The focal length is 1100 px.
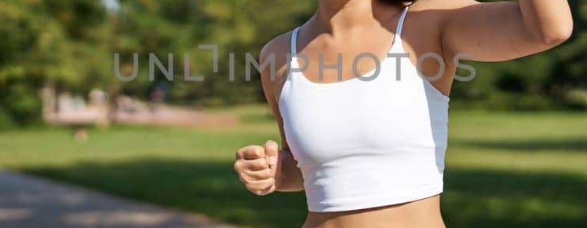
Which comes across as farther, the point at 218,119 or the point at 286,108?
the point at 218,119

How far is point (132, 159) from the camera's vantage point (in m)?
25.5

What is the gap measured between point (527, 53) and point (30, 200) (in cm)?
1508

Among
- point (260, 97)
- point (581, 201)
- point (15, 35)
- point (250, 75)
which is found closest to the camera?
point (250, 75)

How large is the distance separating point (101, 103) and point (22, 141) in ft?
72.7

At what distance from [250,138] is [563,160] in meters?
12.4

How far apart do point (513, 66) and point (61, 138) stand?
35581mm

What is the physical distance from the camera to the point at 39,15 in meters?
37.8

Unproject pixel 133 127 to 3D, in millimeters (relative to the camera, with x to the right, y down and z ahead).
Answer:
(-6581, 558, 45064)

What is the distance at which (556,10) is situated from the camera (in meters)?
1.91

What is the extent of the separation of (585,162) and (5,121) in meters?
24.8

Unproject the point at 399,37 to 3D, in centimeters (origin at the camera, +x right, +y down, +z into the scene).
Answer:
(22, -16, 229)

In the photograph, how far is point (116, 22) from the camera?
5019cm

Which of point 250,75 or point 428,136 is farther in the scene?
point 250,75

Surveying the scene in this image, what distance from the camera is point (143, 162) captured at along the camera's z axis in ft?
80.8

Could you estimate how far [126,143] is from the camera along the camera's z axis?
3348cm

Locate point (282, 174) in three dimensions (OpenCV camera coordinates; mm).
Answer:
(-26, 138, 2503)

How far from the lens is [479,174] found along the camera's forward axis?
20.5m

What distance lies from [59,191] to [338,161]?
16.1m

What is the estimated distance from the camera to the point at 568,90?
2809 inches

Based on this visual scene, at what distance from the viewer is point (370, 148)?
2203 millimetres

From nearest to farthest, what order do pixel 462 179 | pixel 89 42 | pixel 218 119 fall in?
pixel 462 179 → pixel 89 42 → pixel 218 119
